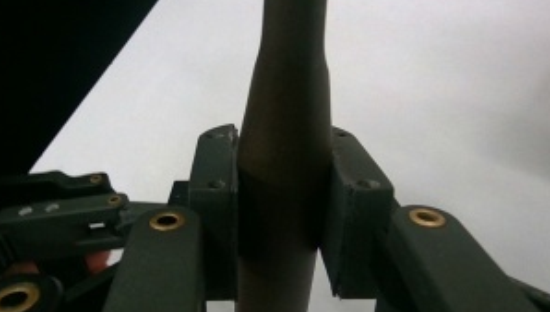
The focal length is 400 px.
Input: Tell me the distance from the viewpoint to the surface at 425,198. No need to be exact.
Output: 19 cm
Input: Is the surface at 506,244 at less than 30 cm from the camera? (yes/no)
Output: Yes
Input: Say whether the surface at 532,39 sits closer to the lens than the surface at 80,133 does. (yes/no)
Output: Yes
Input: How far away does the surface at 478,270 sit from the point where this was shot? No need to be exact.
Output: 6 cm
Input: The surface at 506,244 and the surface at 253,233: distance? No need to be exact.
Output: 13 cm
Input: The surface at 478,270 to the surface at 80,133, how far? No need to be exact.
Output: 40 cm
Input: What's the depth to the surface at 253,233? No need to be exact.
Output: 9 cm
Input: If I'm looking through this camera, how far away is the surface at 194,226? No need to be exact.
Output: 7 cm
